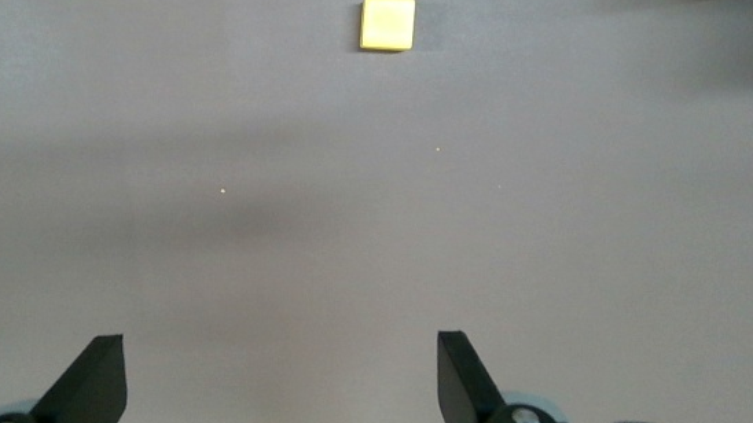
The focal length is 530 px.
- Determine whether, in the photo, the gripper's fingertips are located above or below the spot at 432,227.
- Below.
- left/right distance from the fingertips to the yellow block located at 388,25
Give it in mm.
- Right by 86 millimetres.
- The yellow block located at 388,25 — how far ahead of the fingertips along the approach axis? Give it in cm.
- 38.5 centimetres.
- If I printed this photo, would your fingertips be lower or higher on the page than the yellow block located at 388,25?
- Lower.
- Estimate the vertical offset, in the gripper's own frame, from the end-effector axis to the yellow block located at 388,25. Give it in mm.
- Up by 140 millimetres.
